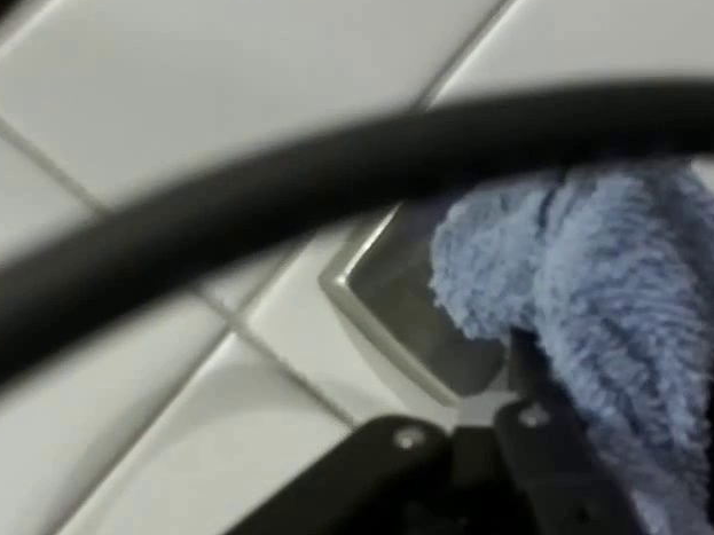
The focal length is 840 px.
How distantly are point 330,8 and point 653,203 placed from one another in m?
0.112

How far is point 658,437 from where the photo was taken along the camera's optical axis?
13.4cm

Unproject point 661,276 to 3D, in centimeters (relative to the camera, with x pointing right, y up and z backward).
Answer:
(5.2, -0.2, -13.8)

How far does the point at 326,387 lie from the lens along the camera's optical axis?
0.223m

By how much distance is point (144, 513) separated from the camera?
212 millimetres

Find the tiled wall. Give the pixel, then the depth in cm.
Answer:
[280,14], 21.6 cm

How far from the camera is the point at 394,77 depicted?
22.5cm

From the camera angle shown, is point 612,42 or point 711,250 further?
point 612,42

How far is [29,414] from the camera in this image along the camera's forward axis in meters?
0.198

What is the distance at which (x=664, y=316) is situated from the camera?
5.40 inches

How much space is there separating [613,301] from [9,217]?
129mm

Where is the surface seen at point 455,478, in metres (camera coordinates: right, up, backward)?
(0.014, -0.030, -0.116)

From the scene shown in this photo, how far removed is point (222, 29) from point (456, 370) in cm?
10.3

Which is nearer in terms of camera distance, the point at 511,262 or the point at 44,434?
the point at 511,262

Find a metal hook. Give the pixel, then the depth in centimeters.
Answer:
(417, 315), 21.5 centimeters

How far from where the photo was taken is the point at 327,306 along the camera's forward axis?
0.728 ft

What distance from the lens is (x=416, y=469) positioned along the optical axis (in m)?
0.111

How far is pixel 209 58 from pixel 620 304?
12.1cm

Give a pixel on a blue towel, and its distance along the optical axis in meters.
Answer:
(624, 289), 0.137 meters
